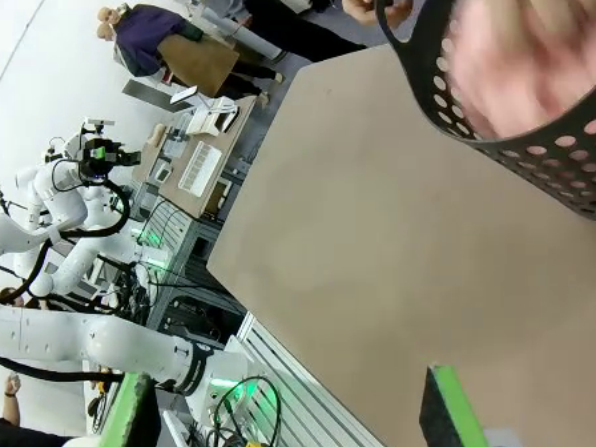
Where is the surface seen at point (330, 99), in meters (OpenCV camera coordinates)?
(0.072, -0.272, 1.028)

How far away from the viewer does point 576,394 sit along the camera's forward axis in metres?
0.354

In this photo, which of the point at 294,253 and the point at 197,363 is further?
the point at 197,363

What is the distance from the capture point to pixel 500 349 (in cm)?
44.6

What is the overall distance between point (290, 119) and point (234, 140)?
3.004ft

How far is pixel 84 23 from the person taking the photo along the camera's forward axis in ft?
11.892

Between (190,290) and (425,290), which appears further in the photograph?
(190,290)

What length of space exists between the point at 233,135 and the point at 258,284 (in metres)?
1.252

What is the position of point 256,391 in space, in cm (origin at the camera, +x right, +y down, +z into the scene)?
(-9.4, 38.4, 105.2)

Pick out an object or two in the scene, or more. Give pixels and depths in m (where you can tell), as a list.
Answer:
- towel (523, 63)
- basket (588, 150): 0.278 m

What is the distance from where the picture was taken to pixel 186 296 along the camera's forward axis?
94.46 inches

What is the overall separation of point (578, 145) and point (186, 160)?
2449 mm

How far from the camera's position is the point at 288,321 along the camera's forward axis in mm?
804

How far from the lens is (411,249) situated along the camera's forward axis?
24.48 inches

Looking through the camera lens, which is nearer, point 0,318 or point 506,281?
point 506,281

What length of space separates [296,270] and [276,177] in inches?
12.48

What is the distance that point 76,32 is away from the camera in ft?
11.887

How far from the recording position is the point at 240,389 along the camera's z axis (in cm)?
107.1
